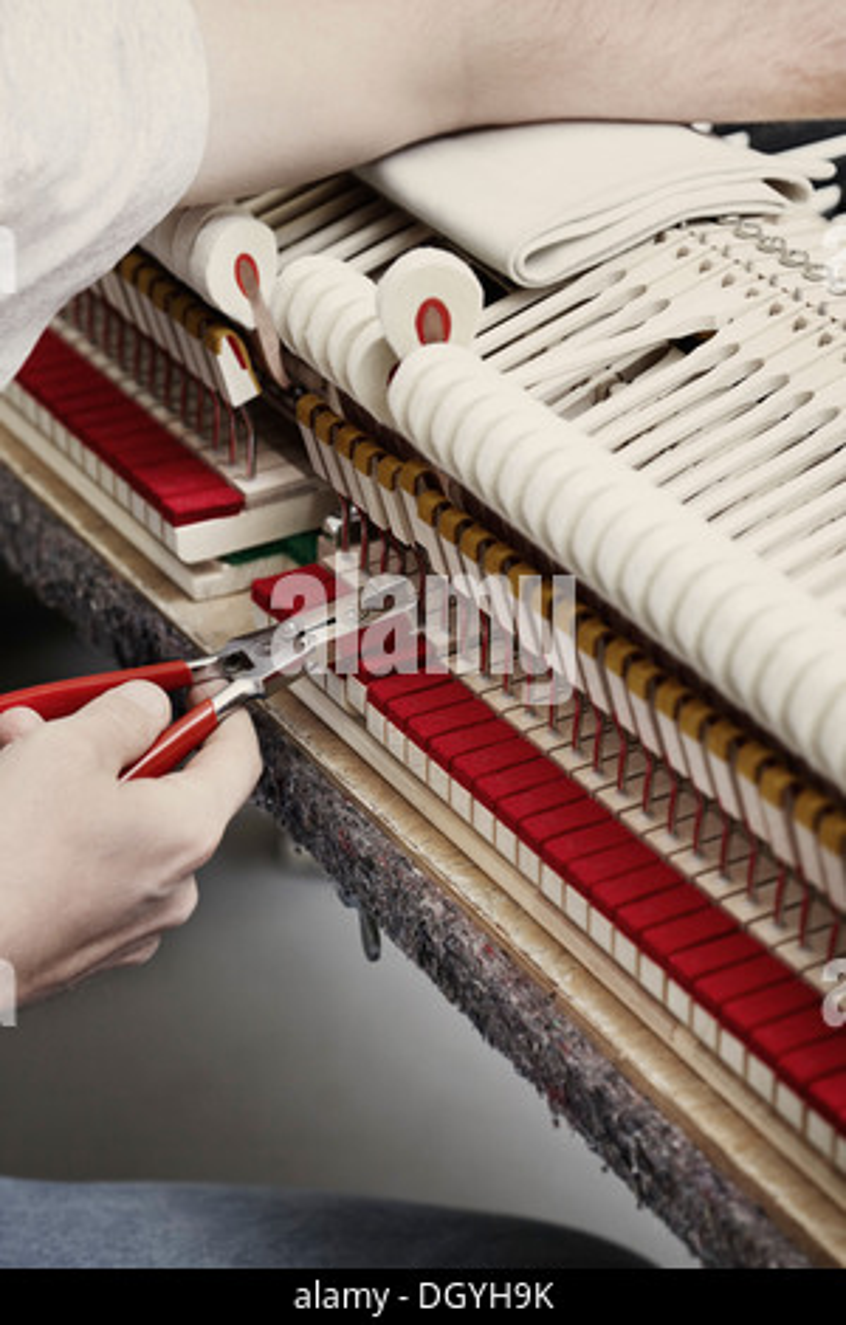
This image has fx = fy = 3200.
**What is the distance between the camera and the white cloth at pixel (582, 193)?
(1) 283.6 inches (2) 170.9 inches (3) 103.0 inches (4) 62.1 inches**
4

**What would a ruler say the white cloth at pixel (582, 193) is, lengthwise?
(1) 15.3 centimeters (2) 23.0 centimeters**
2

